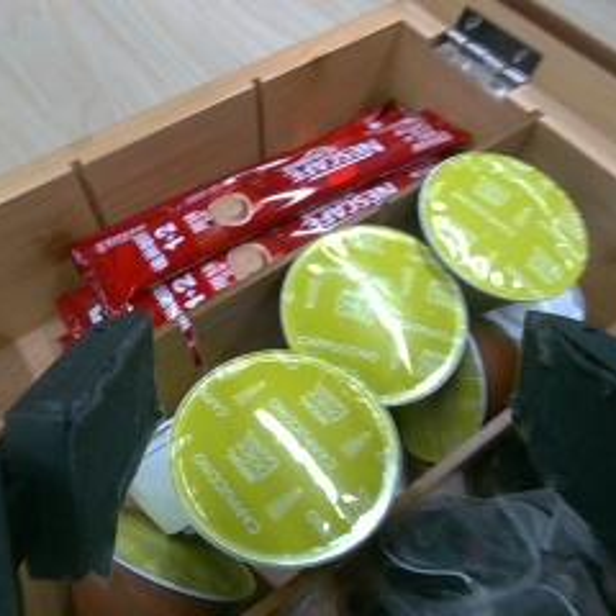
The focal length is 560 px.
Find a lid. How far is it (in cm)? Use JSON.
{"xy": [373, 301], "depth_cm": 15.6}
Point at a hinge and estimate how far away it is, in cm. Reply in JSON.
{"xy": [478, 47], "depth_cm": 20.9}
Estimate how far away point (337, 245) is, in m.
0.161
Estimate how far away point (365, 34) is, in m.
0.212
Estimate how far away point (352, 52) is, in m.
0.215
